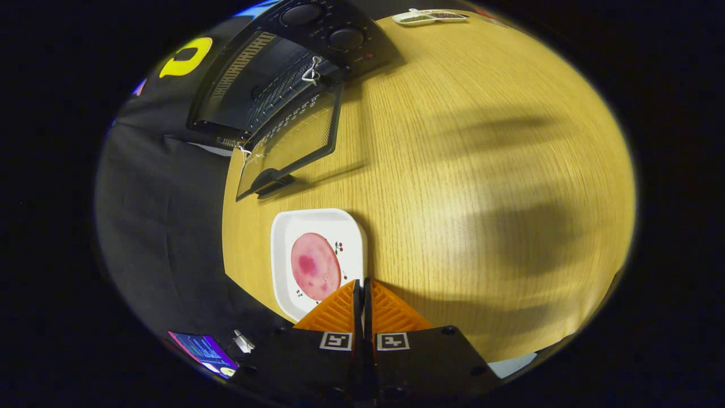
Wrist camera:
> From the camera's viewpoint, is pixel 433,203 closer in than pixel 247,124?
Yes
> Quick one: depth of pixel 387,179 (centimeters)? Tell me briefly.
I'd estimate 16.1cm.
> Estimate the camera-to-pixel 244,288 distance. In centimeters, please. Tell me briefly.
About 34.7cm from the camera.
